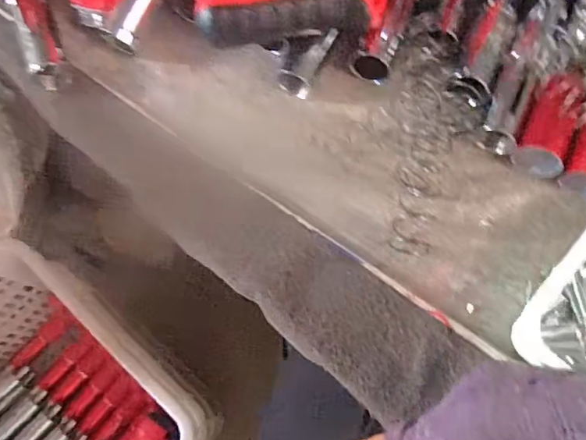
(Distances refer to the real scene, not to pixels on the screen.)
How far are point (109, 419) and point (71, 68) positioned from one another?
24.52 inches

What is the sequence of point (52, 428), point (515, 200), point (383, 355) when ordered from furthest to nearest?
point (52, 428) > point (515, 200) > point (383, 355)

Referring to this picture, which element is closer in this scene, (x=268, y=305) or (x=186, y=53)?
(x=268, y=305)

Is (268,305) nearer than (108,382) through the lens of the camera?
Yes

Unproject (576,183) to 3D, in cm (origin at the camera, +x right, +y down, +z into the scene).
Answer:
(17.9, -2.2, 32.2)

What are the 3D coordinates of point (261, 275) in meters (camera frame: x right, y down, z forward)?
(-0.020, 0.035, 0.312)

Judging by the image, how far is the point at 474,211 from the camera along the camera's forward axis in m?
0.331

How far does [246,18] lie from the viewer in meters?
0.308

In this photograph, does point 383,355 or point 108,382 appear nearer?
point 383,355

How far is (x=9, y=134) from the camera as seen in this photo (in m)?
0.550

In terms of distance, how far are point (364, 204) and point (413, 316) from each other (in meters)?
0.077

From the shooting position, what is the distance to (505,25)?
1.144ft

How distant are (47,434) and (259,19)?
751 millimetres

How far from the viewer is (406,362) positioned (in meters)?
0.300

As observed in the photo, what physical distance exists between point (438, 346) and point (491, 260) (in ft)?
0.218

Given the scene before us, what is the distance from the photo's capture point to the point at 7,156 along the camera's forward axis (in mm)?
548

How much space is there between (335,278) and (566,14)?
0.244 metres

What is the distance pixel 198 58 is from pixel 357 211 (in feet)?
0.515

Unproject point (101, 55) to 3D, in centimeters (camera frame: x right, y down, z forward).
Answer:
(-13.3, -11.4, 35.6)

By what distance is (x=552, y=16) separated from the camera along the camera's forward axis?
35.7cm

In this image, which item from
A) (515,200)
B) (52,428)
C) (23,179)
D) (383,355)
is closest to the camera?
(383,355)

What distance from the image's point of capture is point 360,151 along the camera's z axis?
1.112 ft

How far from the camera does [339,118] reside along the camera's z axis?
346 millimetres
